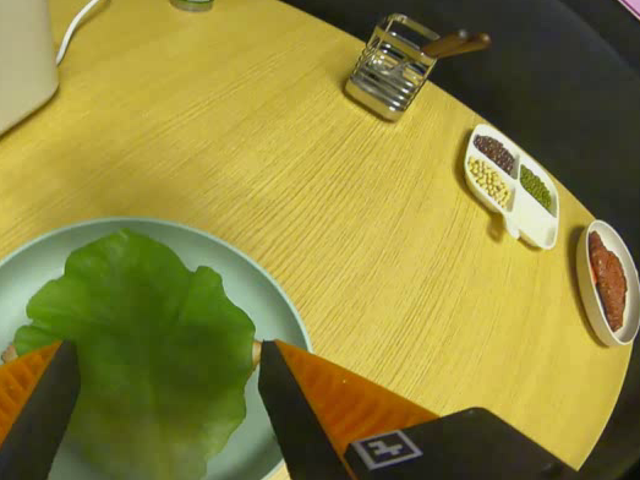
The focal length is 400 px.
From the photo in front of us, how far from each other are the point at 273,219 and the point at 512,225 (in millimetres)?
254

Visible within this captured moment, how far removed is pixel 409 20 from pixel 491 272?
1.039 ft

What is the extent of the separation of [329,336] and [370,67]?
0.31 meters

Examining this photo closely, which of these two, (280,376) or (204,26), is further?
(204,26)

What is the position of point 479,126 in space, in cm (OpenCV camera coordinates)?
(21.0, -14.8, 46.0)

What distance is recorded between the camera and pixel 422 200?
0.38 metres

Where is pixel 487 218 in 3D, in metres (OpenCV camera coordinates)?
(0.180, -0.019, 0.399)

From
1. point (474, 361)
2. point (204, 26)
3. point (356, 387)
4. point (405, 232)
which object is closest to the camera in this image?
point (356, 387)

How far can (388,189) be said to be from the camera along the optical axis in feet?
1.20

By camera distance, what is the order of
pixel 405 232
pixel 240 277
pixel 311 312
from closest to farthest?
pixel 240 277 → pixel 311 312 → pixel 405 232

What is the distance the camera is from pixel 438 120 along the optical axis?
46.5 cm

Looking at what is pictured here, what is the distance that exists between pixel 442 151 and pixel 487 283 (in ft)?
0.57

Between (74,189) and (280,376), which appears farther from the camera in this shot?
(74,189)

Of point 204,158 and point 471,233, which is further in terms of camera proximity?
point 471,233

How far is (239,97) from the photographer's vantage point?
0.36 meters

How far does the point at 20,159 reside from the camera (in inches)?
9.33

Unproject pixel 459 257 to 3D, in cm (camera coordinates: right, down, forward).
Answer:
(13.1, 2.1, 35.6)

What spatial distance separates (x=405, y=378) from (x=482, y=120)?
409 mm

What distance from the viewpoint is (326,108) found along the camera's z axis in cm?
39.7

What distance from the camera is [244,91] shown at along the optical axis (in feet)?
1.21

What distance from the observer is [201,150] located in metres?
0.31

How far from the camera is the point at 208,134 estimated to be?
12.63 inches

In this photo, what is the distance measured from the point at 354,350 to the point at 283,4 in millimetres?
547
